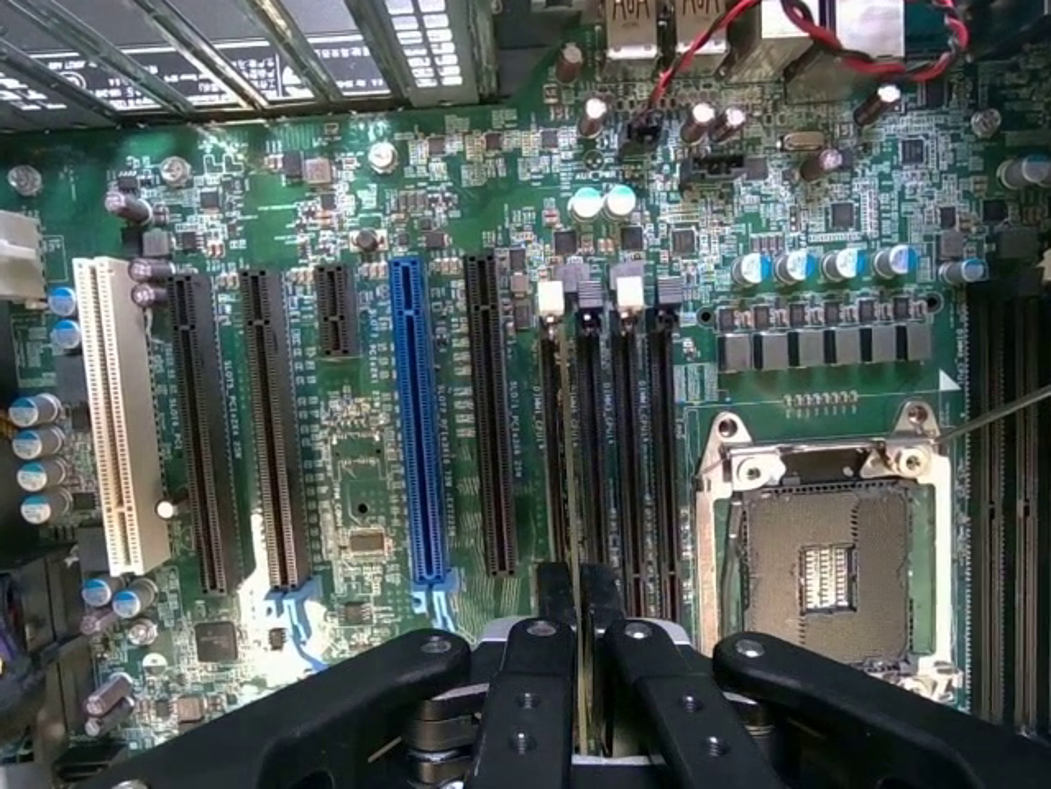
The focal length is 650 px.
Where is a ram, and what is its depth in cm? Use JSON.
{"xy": [575, 510], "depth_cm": 18.2}
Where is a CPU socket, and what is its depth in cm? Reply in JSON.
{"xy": [830, 567], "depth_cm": 19.1}
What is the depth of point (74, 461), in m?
0.186
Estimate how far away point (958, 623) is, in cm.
19.4
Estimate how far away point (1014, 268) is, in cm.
18.2
